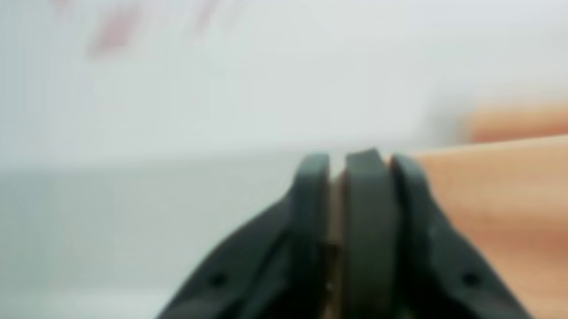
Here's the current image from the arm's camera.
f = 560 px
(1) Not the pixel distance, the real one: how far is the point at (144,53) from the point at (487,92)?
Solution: The distance is about 14.0 centimetres.
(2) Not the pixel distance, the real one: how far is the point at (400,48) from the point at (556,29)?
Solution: The distance is about 5.3 centimetres.
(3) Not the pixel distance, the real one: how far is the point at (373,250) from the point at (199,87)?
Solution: The distance is about 16.4 centimetres.
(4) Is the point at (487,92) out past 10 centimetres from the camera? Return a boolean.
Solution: true
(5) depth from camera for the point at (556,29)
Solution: Somewhere near 18.5 centimetres.
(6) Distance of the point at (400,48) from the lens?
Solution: The camera is 20.6 centimetres from the point at (400,48).
